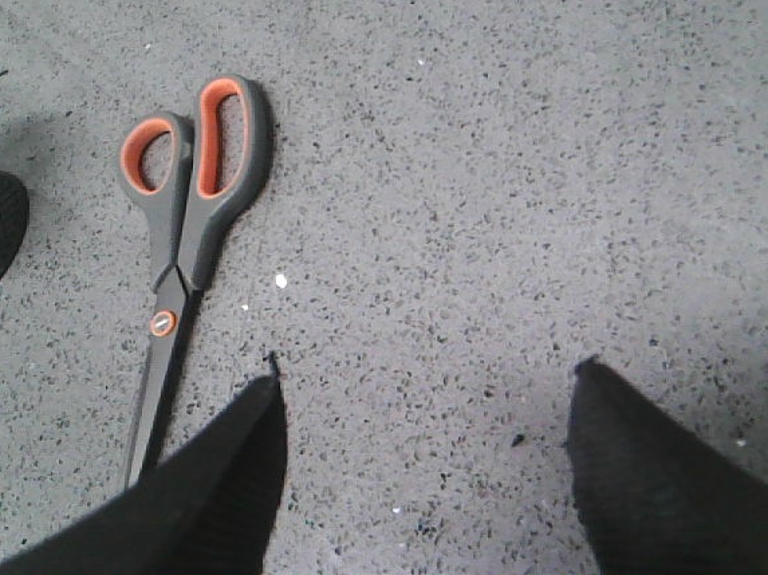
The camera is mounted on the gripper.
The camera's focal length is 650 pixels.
the scissors near <189, 212> forward distance from tips along the approach axis (centimetres) = 17.4
hand lateral shift for the scissors near <189, 212> (centimetres; count left as positive) = 10.3
